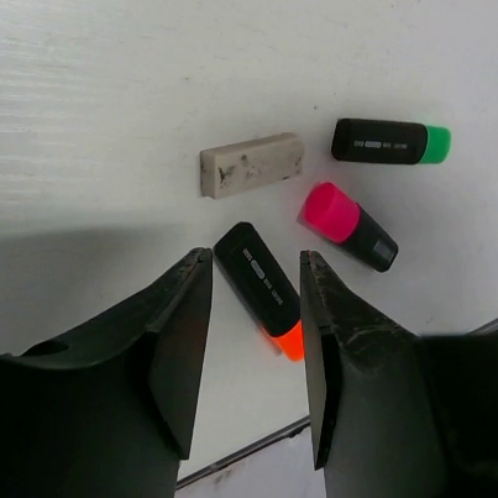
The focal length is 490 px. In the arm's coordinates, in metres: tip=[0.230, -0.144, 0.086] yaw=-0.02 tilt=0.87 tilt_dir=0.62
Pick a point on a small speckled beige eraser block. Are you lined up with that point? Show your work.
Small speckled beige eraser block: at (234, 169)
Going straight down, the gripper lands at: (135, 194)
Gap right in the picture ~ 0.042 m
Gap up in the picture ~ 0.003 m
Picture right, in the arm's axes = (cos(yaw), sin(yaw)) = (cos(-0.02), sin(-0.02)) = (1.000, -0.020)
Picture up, in the arm's axes = (-sin(yaw), cos(yaw)) = (0.020, 1.000)
Move = gap right * picture right + gap up * picture up = 0.042 * (1.000, -0.020) + 0.003 * (0.020, 1.000) = (0.042, 0.002) m
Goal = tip + move = (0.230, -0.144) + (0.042, 0.002) = (0.272, -0.142) m
Distance to move = sqrt(0.042**2 + 0.002**2) = 0.042 m
Lined up (within 0.02 m)? 0.042 >= 0.02, so no
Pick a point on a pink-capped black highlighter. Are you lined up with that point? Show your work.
Pink-capped black highlighter: at (333, 214)
Going straight down, the gripper lands at: (135, 194)
Gap right in the picture ~ 0.107 m
Gap up in the picture ~ -0.037 m
Picture right, in the arm's axes = (cos(yaw), sin(yaw)) = (cos(-0.02), sin(-0.02)) = (1.000, -0.020)
Picture up, in the arm's axes = (-sin(yaw), cos(yaw)) = (0.020, 1.000)
Move = gap right * picture right + gap up * picture up = 0.107 * (1.000, -0.020) + (-0.037) * (0.020, 1.000) = (0.106, -0.039) m
Goal = tip + move = (0.230, -0.144) + (0.106, -0.039) = (0.336, -0.183) m
Distance to move = sqrt(0.106**2 + (-0.039)**2) = 0.113 m
Lined up (within 0.02 m)? 0.113 >= 0.02, so no
